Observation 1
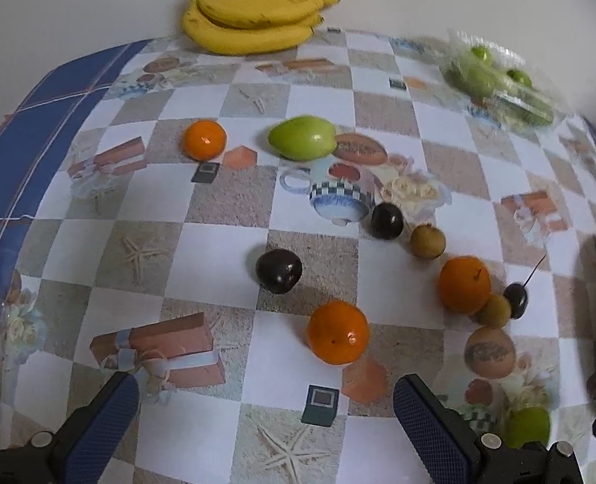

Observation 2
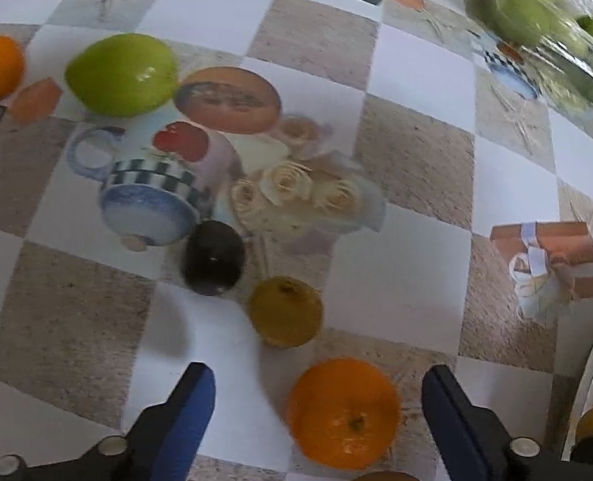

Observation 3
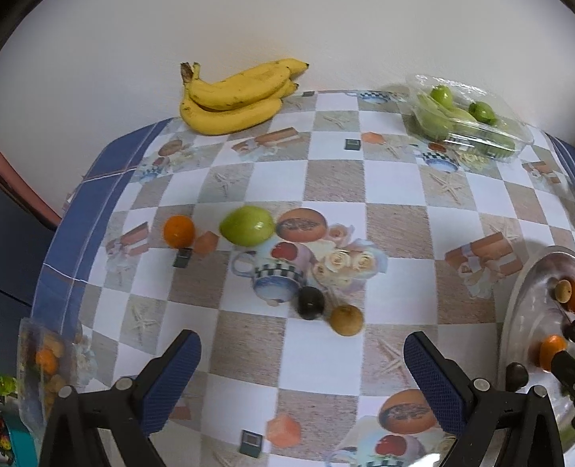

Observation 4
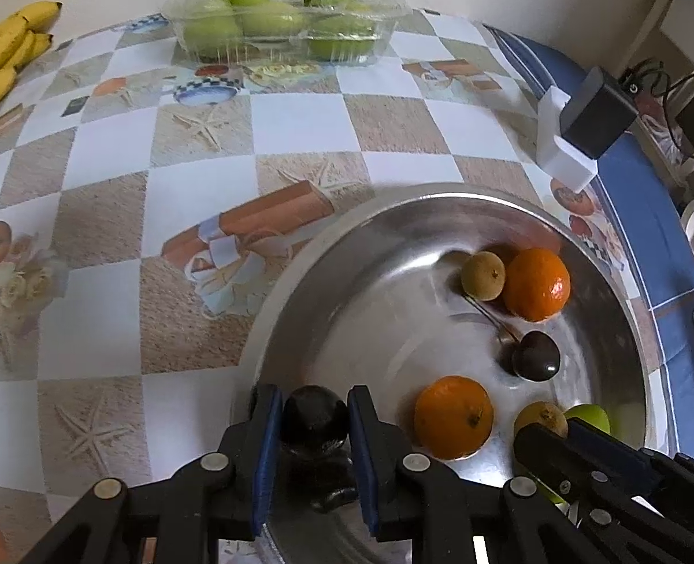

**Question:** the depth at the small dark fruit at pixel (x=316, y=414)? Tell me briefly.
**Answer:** Looks like 11.0 centimetres.

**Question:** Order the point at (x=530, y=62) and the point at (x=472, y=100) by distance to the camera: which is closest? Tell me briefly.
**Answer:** The point at (x=472, y=100) is nearer the lens.

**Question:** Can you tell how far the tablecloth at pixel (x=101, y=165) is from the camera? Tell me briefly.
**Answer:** It's roughly 18.4 centimetres from the lens.

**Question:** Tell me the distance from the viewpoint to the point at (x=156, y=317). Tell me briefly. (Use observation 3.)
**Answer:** 23.0 centimetres.

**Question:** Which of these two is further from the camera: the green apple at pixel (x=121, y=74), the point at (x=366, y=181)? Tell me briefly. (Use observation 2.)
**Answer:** I think the point at (x=366, y=181).

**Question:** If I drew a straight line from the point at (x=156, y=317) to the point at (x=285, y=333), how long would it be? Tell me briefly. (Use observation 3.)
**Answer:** About 14.7 centimetres, straight-line.

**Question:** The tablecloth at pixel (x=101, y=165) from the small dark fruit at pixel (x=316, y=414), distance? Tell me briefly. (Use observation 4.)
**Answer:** Approximately 20.6 centimetres.

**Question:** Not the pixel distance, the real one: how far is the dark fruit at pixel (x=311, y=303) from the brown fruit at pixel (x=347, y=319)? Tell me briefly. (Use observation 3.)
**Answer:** Roughly 3.1 centimetres.

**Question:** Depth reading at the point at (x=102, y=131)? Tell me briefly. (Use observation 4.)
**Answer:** The point at (x=102, y=131) sits about 19.4 centimetres away.

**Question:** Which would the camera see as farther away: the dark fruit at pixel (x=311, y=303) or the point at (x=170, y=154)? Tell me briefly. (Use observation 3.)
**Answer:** The point at (x=170, y=154) is more distant.

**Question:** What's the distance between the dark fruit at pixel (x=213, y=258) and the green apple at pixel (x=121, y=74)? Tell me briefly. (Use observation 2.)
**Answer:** 8.9 centimetres

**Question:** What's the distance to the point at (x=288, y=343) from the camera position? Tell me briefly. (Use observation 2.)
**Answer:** Close to 13.7 centimetres.

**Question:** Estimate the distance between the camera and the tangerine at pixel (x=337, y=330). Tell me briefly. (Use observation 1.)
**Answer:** Somewhere near 16.6 centimetres.

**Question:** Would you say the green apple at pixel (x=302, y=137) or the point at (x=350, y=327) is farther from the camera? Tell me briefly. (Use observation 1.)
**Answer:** The green apple at pixel (x=302, y=137) lies farther out.

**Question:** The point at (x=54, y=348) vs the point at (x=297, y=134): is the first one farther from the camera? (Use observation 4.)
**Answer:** No.

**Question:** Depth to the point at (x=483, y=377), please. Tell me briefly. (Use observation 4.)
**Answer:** Depth: 17.5 centimetres.

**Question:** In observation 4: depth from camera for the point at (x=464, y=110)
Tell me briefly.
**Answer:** Approximately 26.1 centimetres.

